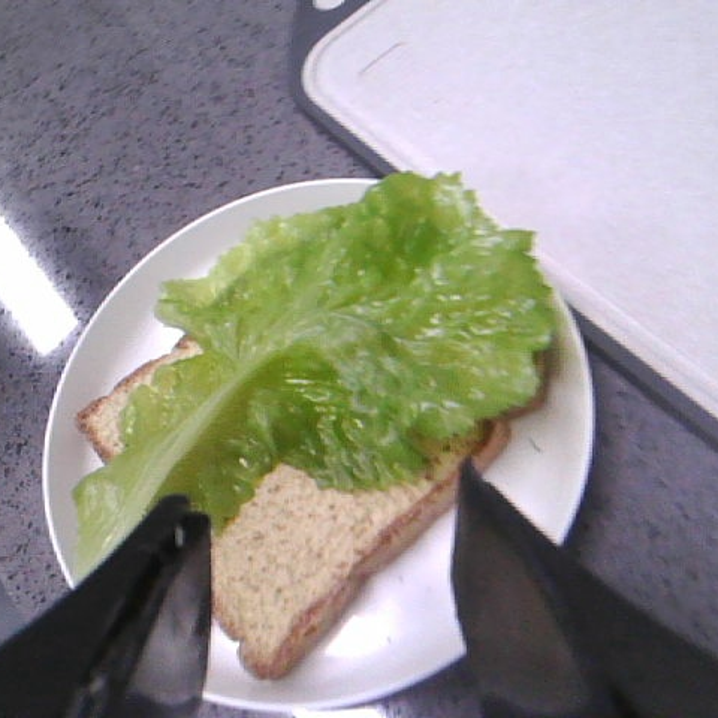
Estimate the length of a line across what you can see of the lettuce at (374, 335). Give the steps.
Real size ≈ 14.0 cm
Edge pixels: (123, 421), (542, 278)
Size in the image = √((542 - 123)² + (421 - 278)²) = 443 px
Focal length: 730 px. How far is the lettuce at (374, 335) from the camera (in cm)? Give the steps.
Depth = focal length × real size / size in the image = 730 × 14.0 / 443 = 23.1 cm
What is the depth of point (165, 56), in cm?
36.8
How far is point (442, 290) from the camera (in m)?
0.22
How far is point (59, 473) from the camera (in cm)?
26.2
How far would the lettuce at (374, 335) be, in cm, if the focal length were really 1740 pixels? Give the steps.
Depth = focal length × real size / size in the image = 1740 × 14.0 / 443 = 55.0 cm
